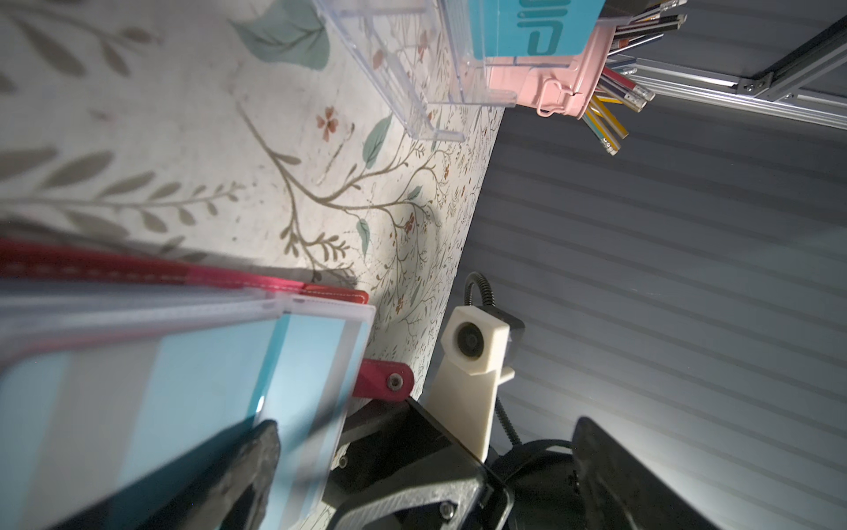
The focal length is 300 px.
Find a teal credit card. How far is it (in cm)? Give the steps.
Location: (522, 28)
Endpoints: (471, 29), (592, 29)
Size in the image = 592 - 471 = 121 px
Actual size ~ 5.4 cm
Distance = focal length * actual size / size in the image = 300 * 5.4 / 121 = 13.4 cm
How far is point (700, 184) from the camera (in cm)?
58.2
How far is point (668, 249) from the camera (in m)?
0.597
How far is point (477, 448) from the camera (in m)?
0.183
